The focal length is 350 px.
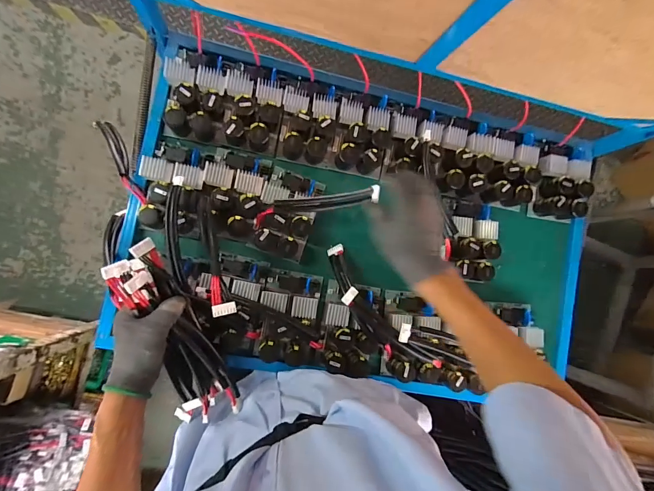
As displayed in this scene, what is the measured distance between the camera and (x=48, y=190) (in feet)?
4.397

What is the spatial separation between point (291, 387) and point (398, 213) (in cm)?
29.9

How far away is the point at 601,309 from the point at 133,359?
1.882m

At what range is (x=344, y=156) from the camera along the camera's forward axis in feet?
1.972

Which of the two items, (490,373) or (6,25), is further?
(6,25)

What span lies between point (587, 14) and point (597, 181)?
5.352 feet

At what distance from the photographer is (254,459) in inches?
15.09

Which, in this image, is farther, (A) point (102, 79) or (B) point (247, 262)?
(A) point (102, 79)

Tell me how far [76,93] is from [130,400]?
4.579 feet

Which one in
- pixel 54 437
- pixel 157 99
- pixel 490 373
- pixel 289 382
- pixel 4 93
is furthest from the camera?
pixel 4 93

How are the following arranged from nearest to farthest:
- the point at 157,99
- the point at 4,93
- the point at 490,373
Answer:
the point at 490,373 → the point at 157,99 → the point at 4,93

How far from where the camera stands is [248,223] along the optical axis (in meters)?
0.603

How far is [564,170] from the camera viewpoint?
0.651 m

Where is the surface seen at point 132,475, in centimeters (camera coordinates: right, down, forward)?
(-22.4, 26.5, 40.0)

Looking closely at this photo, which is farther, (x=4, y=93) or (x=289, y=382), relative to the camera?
(x=4, y=93)

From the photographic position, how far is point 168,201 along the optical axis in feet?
1.774

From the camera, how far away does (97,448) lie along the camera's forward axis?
389mm

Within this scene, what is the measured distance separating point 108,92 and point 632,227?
91.05 inches

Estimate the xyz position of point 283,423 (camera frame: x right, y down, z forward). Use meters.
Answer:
(-0.056, 0.228, 0.444)

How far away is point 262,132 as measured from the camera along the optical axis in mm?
577

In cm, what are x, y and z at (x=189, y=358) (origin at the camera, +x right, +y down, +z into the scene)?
(-20.6, 16.8, 51.9)

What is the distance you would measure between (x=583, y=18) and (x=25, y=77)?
1741 millimetres

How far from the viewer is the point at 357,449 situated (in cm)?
33.2
